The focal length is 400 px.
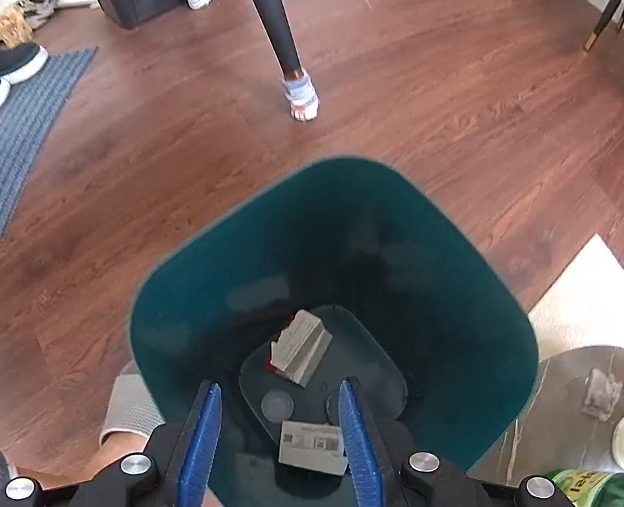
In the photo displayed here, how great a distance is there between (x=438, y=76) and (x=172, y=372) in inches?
29.19

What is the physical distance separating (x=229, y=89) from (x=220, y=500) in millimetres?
708

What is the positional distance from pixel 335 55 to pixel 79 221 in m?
0.592

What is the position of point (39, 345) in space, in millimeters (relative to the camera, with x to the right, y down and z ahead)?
(-427, 139, 506)

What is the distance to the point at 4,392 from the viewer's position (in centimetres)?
47.1

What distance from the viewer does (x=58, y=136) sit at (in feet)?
2.258

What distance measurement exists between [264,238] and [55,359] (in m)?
0.433

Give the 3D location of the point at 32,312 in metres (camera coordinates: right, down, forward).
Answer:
(-0.456, 0.089, 0.529)

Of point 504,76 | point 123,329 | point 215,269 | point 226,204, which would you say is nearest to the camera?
point 215,269

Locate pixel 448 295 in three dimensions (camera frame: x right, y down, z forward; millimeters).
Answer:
(110, 32, 305)

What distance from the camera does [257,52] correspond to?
2.519ft

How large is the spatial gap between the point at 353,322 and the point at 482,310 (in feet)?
0.835

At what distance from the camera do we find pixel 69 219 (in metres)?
0.599

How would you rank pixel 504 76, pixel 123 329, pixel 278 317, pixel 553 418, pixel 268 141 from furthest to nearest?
pixel 504 76 → pixel 268 141 → pixel 123 329 → pixel 278 317 → pixel 553 418

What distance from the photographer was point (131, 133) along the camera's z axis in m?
0.675

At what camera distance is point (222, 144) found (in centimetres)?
65.3

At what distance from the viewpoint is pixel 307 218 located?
1.065 ft

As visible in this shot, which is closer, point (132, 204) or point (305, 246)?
point (305, 246)

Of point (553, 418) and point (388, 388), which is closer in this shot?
point (553, 418)

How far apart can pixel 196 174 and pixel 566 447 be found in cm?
64.6

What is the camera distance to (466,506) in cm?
6.0

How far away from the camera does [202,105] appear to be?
69.9cm

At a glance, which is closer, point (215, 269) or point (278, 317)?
point (215, 269)
